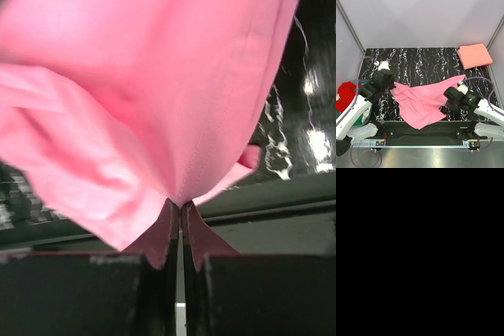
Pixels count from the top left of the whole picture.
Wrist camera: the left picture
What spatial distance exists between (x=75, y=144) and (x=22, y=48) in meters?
0.121

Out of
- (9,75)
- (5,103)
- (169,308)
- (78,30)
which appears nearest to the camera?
(169,308)

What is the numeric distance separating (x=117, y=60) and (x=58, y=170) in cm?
17.2

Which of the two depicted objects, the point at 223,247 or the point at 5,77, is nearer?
the point at 223,247

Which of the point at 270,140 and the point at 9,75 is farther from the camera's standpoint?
the point at 9,75

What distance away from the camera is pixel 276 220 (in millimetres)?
290

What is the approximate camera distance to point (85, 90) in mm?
300

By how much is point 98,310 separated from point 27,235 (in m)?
0.524

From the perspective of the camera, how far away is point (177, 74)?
0.845 feet

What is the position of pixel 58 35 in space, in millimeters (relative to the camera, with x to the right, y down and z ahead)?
(-115, -140, 296)

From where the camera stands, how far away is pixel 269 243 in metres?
0.303

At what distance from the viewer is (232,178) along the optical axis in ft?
0.910

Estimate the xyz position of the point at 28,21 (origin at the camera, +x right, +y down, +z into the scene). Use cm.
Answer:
(-15.2, -16.0, 30.6)

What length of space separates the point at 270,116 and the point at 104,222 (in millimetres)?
260

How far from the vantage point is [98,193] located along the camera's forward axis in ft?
1.195

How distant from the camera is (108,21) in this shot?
0.268 m

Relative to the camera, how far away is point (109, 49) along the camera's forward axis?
0.280m

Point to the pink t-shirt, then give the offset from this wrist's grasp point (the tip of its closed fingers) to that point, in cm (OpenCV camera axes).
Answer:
(146,91), offset (-2.8, -9.8, 13.0)
